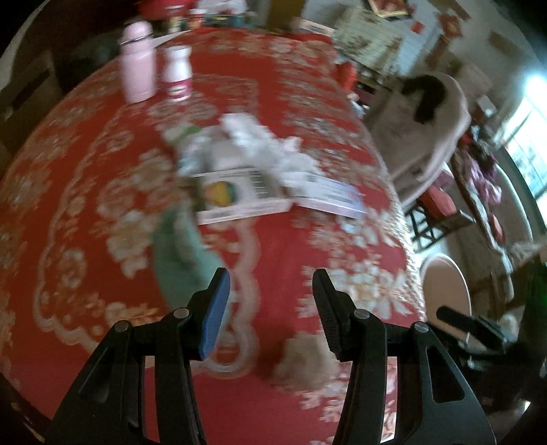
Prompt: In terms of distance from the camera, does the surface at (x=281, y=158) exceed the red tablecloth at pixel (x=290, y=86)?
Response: no

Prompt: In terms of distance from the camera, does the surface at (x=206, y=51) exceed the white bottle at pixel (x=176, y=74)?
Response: yes

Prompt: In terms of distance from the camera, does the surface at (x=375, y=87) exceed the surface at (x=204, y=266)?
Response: yes

